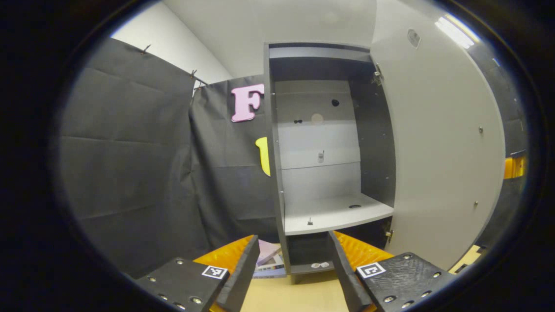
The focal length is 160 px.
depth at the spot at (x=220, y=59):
87 inches
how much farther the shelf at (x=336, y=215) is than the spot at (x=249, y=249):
15 inches
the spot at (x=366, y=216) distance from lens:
17 inches
